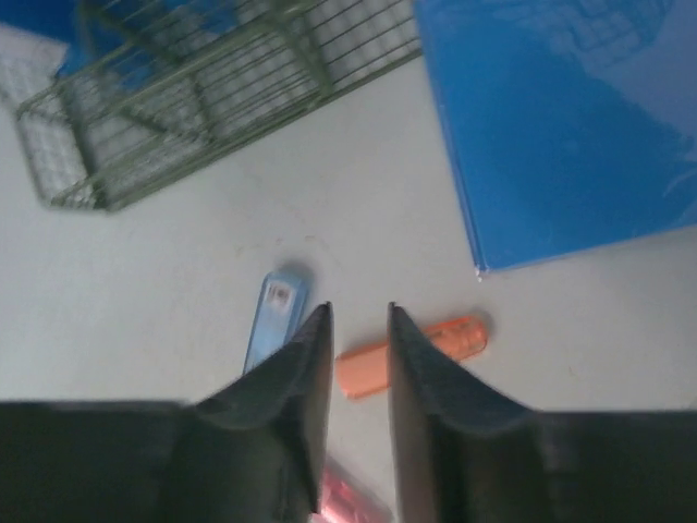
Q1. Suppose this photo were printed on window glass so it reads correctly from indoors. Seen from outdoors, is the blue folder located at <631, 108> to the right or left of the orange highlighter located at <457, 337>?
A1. left

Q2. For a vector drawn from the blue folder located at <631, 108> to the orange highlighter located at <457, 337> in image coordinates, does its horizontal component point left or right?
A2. left

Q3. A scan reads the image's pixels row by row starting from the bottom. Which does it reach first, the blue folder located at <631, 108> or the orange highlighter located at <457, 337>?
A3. the orange highlighter

